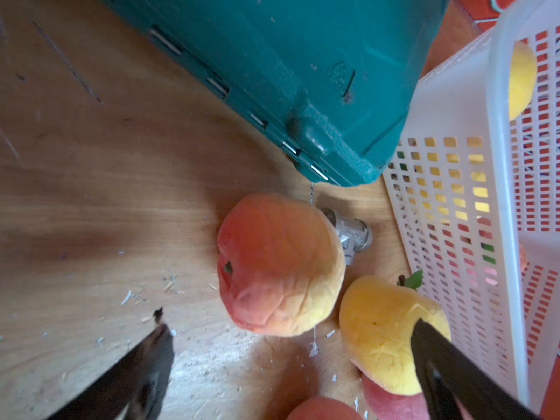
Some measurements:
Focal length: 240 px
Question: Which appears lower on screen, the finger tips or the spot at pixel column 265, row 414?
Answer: In the photo, the spot at pixel column 265, row 414 appears lower than the finger tips.

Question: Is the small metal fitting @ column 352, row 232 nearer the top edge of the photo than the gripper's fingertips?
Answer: Yes.

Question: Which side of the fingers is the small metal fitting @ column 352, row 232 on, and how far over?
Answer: Something like 5.5 centimetres right.

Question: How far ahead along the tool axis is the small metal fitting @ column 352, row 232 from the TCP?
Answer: Around 9.5 centimetres forward.

